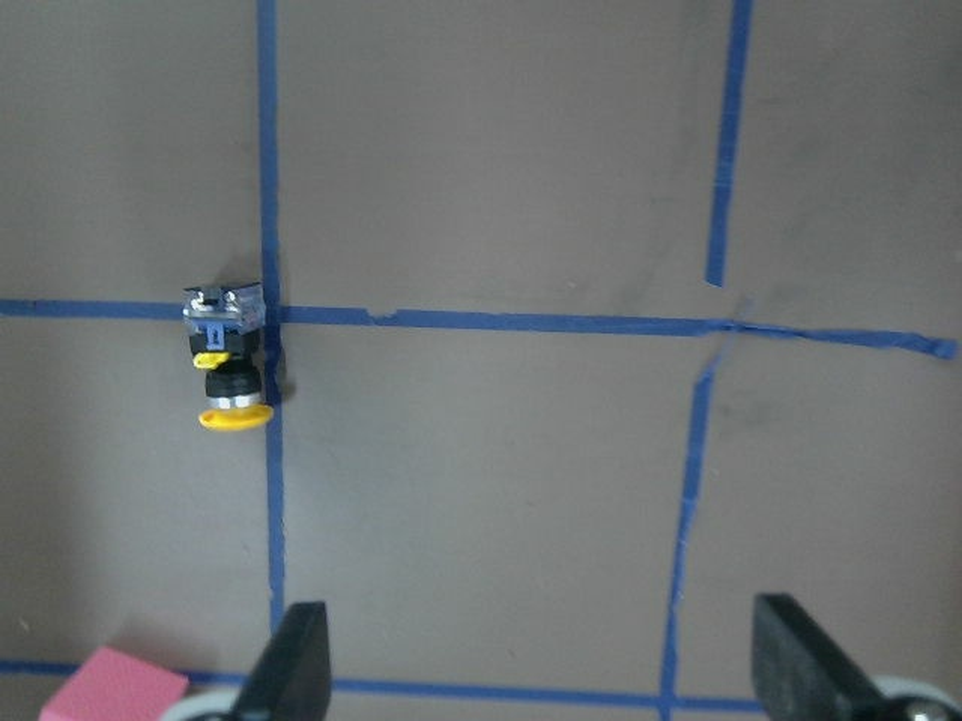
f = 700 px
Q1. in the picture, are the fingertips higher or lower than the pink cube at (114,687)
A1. The fingertips are higher in the picture.

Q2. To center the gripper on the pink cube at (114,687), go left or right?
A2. Confirmed: left.

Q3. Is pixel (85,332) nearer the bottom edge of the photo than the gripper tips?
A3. No.

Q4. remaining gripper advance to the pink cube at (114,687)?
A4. I'd say 238 millimetres.

